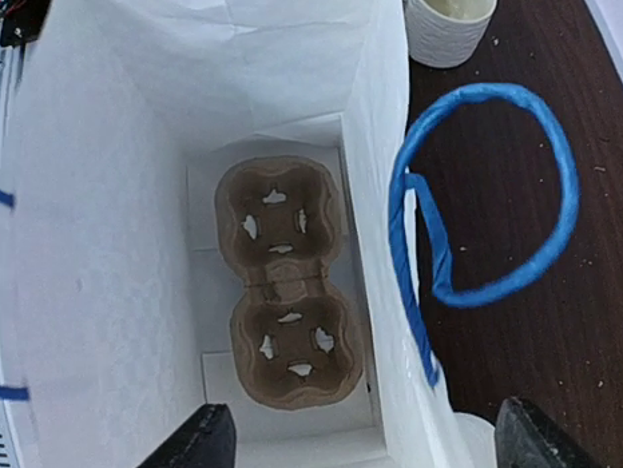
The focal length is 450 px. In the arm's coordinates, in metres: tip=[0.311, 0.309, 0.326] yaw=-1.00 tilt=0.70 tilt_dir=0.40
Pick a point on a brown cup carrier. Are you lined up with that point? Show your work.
Brown cup carrier: at (293, 329)
Going straight down, the gripper lands at: (315, 343)
Offset right in the picture ≈ -0.019 m
Offset up in the picture ≈ 0.012 m
Picture right, in the arm's axes = (cos(yaw), sin(yaw)) = (cos(-1.00), sin(-1.00)) = (0.540, -0.841)
Picture up, in the arm's axes = (-sin(yaw), cos(yaw)) = (0.841, 0.540)
Move = offset right × picture right + offset up × picture up = -0.019 × (0.540, -0.841) + 0.012 × (0.841, 0.540) = (0.000, 0.022) m
Target = tip + move = (0.311, 0.309) + (0.000, 0.022) = (0.311, 0.331) m
Length of the move = √(0.000² + 0.022²) = 0.022 m
Lined up (within 0.02 m)? 0.022 ≥ 0.02, so no
